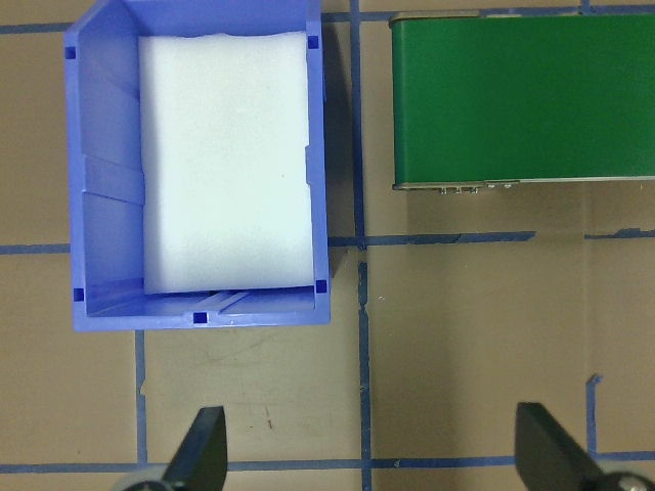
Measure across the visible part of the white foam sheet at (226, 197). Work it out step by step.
Real size: about 25.2 cm
Edge pixels: (221, 35), (229, 289)
Size in pixels = sqrt((229 - 221)^2 + (289 - 35)^2) = 254 px
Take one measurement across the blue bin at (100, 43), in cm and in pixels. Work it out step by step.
Real size: about 20.1 cm
Edge pixels: (69, 166), (323, 159)
Size in pixels = sqrt((323 - 69)^2 + (166 - 159)^2) = 254 px
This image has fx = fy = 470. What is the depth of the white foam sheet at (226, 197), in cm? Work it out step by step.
Depth = focal length * real size / size in pixels = 470 * 25.2 / 254 = 46.6 cm
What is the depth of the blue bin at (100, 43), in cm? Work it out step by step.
Depth = focal length * real size / size in pixels = 470 * 20.1 / 254 = 37.2 cm
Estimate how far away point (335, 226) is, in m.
0.506
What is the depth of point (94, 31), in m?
0.394
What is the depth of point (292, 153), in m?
0.467
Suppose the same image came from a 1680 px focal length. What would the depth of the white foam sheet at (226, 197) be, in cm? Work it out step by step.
Depth = focal length * real size / size in pixels = 1680 * 25.2 / 254 = 166.7 cm
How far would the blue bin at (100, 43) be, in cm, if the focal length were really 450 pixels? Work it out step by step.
Depth = focal length * real size / size in pixels = 450 * 20.1 / 254 = 35.6 cm
